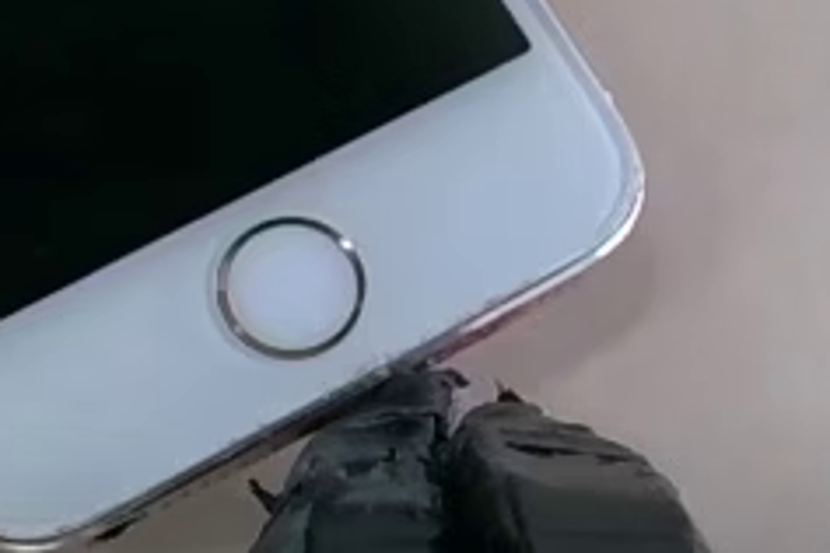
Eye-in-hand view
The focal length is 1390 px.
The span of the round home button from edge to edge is 1.1 cm.
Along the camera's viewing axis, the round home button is 10.0 cm out.
